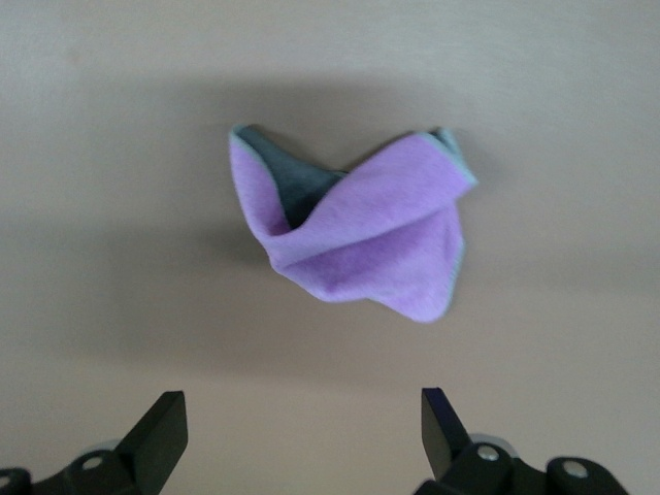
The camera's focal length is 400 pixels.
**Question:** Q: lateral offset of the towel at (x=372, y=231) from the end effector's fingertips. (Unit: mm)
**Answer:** right: 37

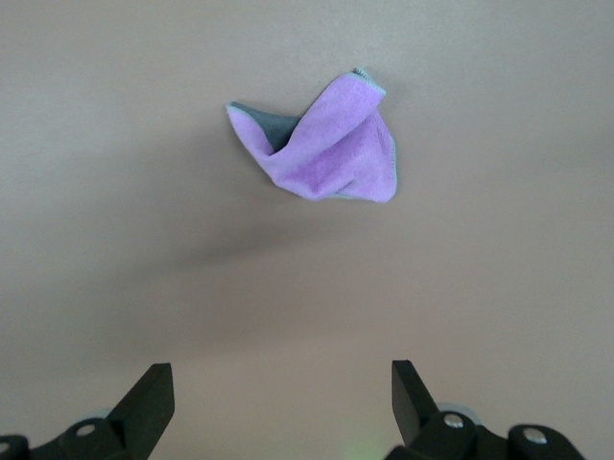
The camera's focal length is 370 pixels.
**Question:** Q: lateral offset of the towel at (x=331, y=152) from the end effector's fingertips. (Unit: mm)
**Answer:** right: 37

